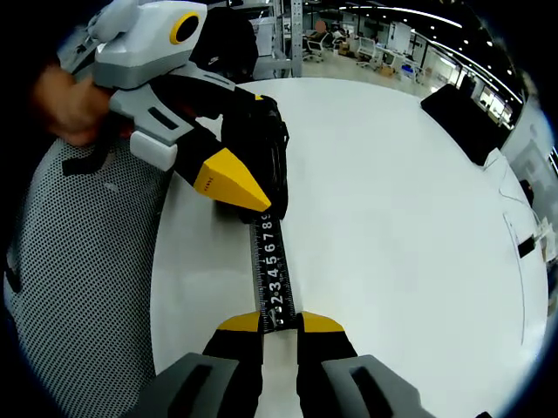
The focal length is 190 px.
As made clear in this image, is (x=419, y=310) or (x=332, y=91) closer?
(x=419, y=310)

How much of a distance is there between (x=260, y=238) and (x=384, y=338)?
0.131m

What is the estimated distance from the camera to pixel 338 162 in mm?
196

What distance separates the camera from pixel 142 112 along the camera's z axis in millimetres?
78

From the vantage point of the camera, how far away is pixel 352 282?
13.5cm

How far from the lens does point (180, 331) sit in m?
0.117

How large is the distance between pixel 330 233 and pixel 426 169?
192 millimetres

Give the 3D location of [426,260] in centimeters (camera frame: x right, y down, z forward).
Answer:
(14.5, 3.9, 13.7)

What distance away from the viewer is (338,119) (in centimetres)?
24.3

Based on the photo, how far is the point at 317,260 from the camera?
5.70 inches

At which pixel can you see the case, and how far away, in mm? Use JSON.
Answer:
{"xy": [262, 147], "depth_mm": 125}

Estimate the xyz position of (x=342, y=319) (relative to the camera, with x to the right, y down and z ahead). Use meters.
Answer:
(0.047, 0.075, 0.121)

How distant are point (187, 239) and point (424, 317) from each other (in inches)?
9.21

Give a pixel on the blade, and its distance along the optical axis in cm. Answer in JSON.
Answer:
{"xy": [271, 270], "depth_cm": 11.9}

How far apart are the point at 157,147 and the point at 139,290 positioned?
151 millimetres

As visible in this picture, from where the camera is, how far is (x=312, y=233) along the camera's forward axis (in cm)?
15.6

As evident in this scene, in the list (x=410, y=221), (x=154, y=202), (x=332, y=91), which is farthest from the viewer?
(x=332, y=91)

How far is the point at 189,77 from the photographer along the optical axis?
0.113 m

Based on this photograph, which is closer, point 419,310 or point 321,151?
point 419,310

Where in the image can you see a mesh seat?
(79, 260)
